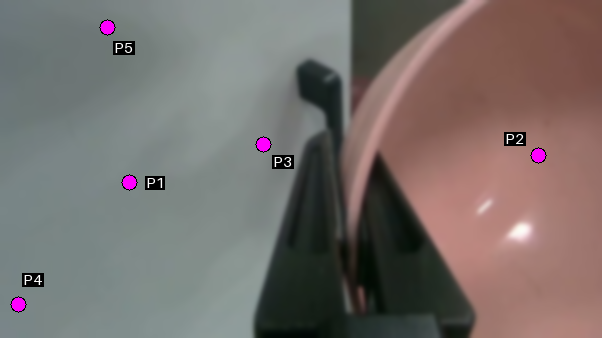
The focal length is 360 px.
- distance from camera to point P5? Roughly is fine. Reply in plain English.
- Roughly 9 cm.
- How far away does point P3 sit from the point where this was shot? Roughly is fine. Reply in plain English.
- I'd say 17 cm.
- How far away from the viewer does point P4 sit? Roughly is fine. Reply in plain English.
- I'd say 12 cm.
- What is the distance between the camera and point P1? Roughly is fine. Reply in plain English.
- About 12 cm from the camera.
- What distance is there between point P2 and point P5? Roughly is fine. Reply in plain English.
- Just about 16 cm.
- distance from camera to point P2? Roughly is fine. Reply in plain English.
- The depth is 14 cm.
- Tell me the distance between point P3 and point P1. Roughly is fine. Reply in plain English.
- I'd say 6 cm.
